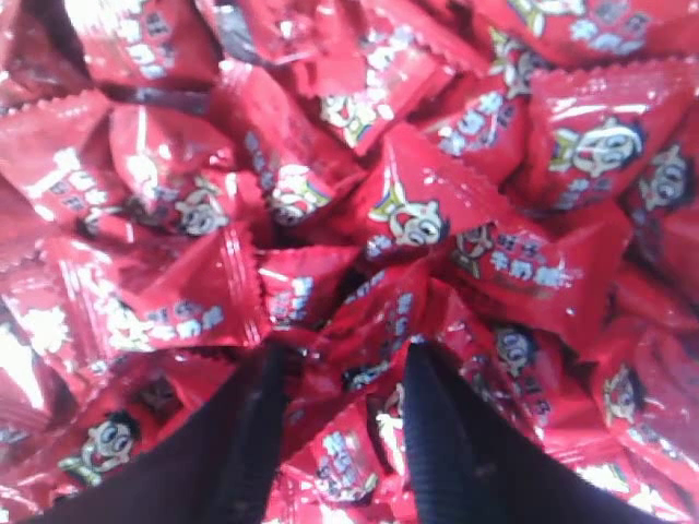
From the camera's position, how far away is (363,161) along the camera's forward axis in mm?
108

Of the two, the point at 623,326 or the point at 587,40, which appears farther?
the point at 623,326

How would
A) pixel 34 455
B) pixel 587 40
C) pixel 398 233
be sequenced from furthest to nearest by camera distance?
pixel 34 455 → pixel 398 233 → pixel 587 40

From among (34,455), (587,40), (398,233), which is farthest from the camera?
(34,455)

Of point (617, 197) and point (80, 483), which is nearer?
point (617, 197)

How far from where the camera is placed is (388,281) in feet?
0.359

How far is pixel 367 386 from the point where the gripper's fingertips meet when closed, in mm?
5

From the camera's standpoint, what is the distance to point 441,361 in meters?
0.106

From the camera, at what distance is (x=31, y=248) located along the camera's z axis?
11.3cm

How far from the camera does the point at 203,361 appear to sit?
0.123 metres

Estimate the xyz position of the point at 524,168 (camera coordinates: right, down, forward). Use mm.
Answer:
(35, -14, 106)

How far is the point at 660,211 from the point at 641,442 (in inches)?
1.84

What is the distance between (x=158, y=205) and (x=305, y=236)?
0.098 feet

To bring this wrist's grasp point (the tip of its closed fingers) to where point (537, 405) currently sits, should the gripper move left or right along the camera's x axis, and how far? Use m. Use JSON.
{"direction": "right", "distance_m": 0.042}

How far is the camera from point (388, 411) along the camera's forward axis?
12.7 centimetres

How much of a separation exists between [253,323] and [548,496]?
6.6cm

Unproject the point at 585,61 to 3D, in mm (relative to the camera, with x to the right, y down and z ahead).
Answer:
(39, -29, 89)

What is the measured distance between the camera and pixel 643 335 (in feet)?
0.353

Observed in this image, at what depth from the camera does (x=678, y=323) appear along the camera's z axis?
110mm

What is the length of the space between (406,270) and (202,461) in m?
0.054

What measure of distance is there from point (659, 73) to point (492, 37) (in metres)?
0.028

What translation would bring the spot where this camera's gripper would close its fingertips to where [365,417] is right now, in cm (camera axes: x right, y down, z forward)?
(0.5, 1.0, 0.7)

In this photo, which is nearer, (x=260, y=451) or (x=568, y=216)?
(x=260, y=451)

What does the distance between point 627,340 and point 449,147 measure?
0.053m

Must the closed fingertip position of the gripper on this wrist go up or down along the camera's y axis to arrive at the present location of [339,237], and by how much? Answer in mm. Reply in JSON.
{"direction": "up", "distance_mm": 32}

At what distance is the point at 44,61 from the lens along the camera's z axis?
104 mm

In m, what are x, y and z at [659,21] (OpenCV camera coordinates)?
(0.047, -0.033, 0.082)
